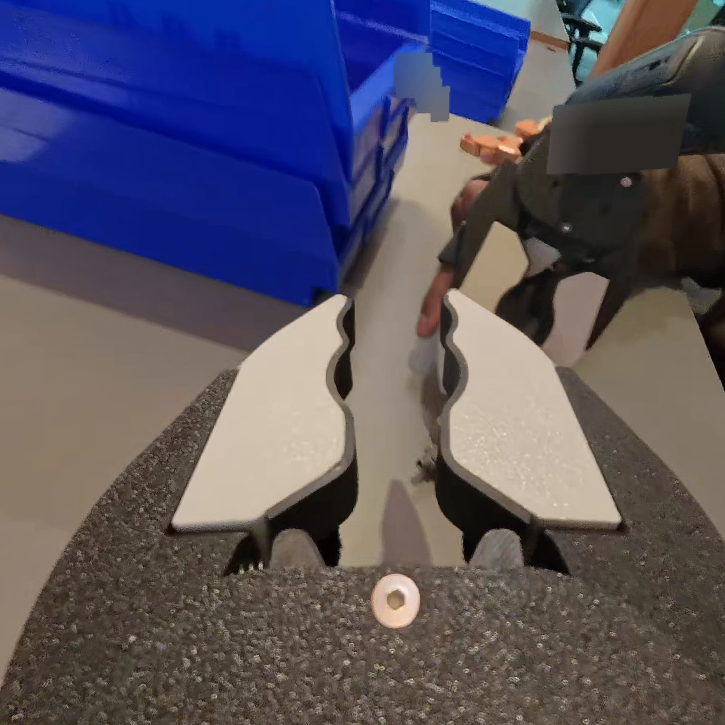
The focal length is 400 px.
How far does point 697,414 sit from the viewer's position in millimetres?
265

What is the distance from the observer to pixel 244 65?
0.158 metres

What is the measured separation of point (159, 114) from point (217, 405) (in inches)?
6.84

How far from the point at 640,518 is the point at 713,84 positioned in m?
0.139

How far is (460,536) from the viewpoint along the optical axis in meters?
0.201

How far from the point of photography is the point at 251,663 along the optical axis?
0.049 meters

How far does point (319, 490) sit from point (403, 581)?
0.022 metres

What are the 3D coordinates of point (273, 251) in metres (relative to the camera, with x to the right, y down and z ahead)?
(-0.051, -0.067, 0.237)

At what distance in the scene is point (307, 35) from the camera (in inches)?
5.61

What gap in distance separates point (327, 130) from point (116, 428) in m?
0.175

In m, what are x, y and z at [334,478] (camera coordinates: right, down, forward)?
(-0.004, 0.020, 0.072)

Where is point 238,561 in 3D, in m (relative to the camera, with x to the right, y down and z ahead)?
(-0.018, 0.029, 0.065)

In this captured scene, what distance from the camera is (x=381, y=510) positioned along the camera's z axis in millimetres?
204

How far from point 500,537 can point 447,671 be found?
0.065 feet

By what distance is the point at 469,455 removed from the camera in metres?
0.073

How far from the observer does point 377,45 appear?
297mm

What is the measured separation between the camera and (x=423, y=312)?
0.240m
